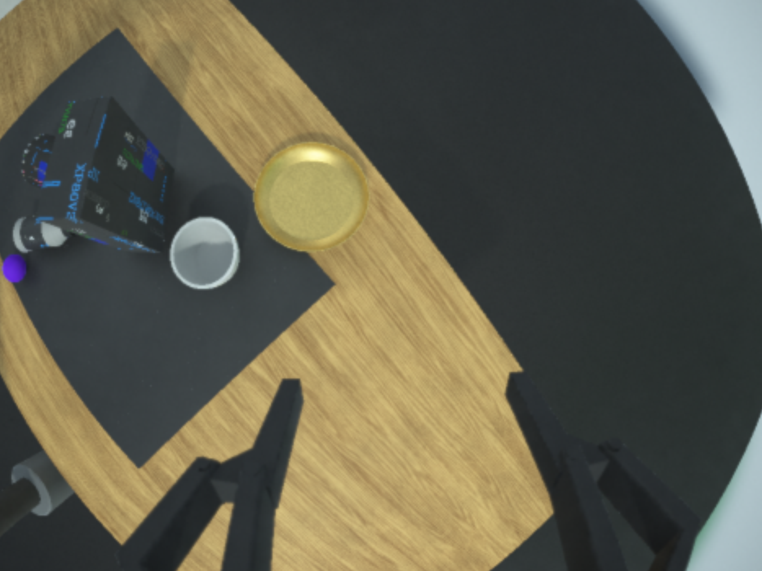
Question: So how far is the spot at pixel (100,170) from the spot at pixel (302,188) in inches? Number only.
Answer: 10

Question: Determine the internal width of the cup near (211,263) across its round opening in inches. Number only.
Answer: 3

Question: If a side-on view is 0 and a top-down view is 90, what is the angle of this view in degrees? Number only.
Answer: 78

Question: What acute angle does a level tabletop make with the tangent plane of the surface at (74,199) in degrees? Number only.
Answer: 1

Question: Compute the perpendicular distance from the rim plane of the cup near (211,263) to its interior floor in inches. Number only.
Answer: 2

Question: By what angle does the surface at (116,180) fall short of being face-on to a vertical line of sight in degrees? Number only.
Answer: 90

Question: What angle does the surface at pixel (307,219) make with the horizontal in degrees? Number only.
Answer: 0

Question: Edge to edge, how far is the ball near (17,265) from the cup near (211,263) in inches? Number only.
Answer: 11

